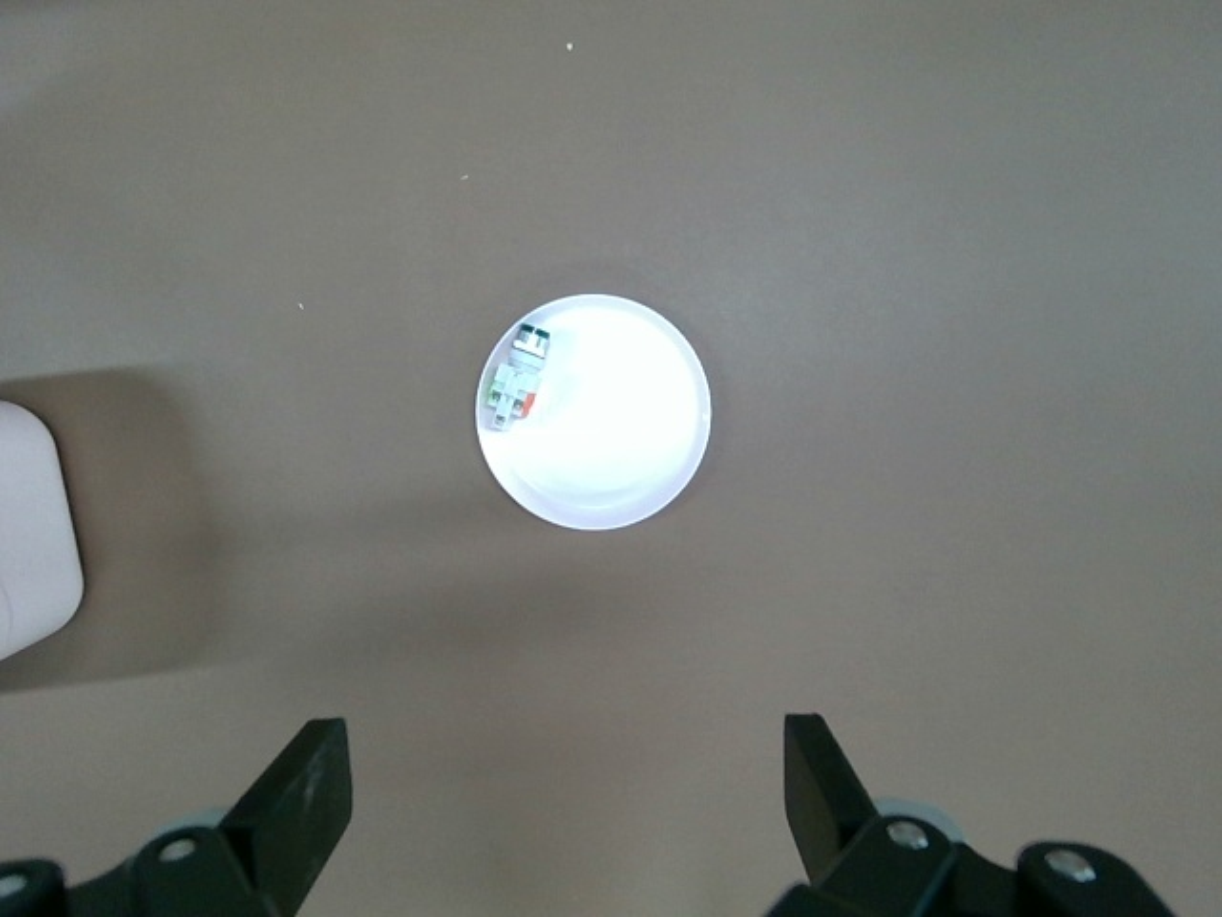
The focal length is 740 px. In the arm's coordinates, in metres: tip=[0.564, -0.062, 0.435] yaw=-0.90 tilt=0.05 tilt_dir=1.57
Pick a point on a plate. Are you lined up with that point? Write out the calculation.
Plate: pixel (608, 444)
Where the gripper would land: (618, 489)
Error right in the picture: about -0.008 m
Error up in the picture: about 0.037 m
Picture right, in the arm's axes = (cos(yaw), sin(yaw)) = (cos(-0.90), sin(-0.90)) = (0.622, -0.783)
Picture up, in the arm's axes = (-sin(yaw), cos(yaw)) = (0.783, 0.622)
Move = error right * picture right + error up * picture up = -0.008 * (0.622, -0.783) + 0.037 * (0.783, 0.622) = (0.024, 0.029) m
New position = tip + move = (0.564, -0.062) + (0.024, 0.029) = (0.588, -0.033) m
Distance to move = sqrt(0.024^2 + 0.029^2) = 0.038 m
Lined up (within 0.02 m)? 0.038 >= 0.02, so no
